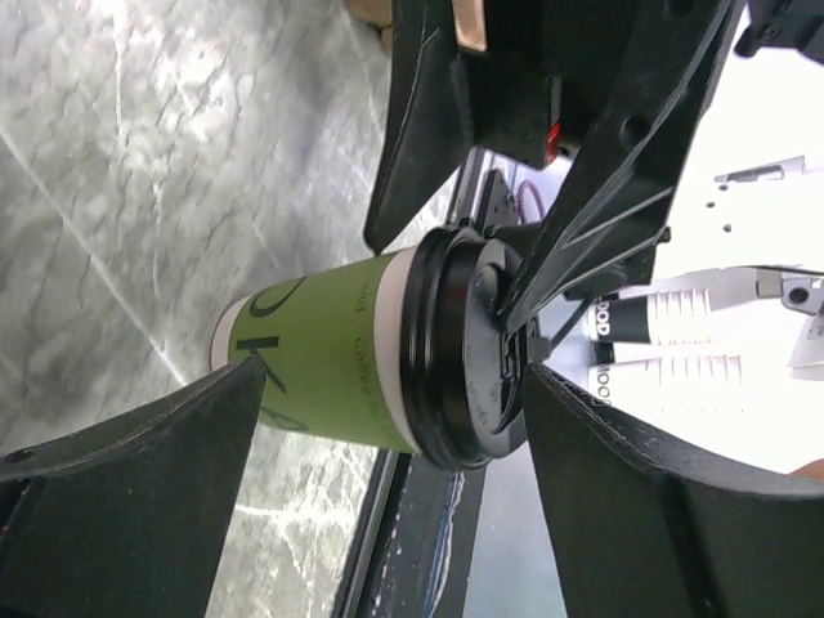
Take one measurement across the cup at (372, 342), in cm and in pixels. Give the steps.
Actual span ≈ 13.3 cm
Edge pixels: (215, 330), (526, 355)
Span in the image = √((526 − 215)² + (355 − 330)²) = 312 px
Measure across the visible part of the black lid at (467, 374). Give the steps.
Actual span ≈ 8.3 cm
Edge pixels: (465, 468), (471, 231)
Span in the image = √((471 − 465)² + (468 − 231)²) = 237 px
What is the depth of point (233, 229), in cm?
23.4
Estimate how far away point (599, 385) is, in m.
0.801
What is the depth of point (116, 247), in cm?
18.7
